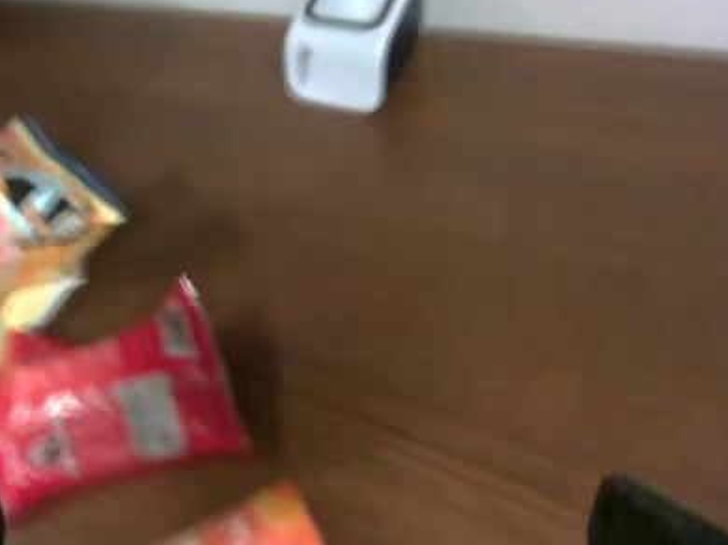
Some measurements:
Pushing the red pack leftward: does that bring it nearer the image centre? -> no
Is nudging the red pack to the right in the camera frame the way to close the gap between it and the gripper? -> yes
